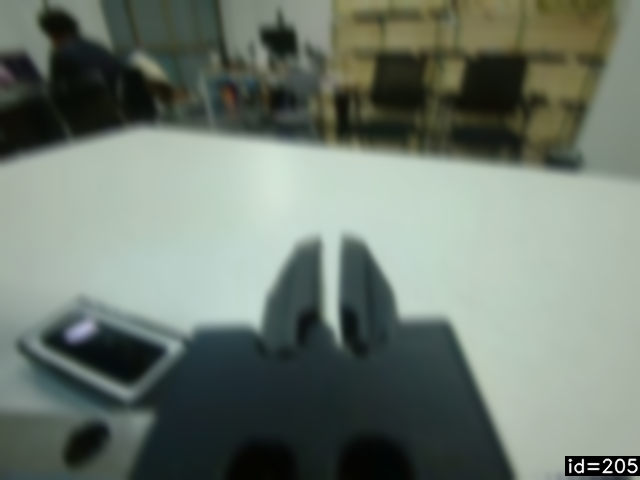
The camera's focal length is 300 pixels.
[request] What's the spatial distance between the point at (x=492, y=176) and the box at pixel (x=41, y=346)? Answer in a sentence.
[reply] It comes to 56.5 cm.
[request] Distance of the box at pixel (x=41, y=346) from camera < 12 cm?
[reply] no
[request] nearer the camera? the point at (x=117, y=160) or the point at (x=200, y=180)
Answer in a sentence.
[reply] That's the point at (x=200, y=180).
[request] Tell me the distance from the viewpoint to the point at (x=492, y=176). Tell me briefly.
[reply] About 47.9 cm.
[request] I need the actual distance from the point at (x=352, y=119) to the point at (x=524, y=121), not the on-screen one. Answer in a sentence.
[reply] It comes to 131.6 cm.
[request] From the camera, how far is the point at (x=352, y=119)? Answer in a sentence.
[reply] Its depth is about 255.2 cm.
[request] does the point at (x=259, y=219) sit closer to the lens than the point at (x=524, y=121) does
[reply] yes
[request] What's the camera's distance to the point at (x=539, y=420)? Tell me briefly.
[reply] Maybe 16.6 cm.
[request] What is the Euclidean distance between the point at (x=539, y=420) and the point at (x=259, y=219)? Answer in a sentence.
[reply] It comes to 32.1 cm.
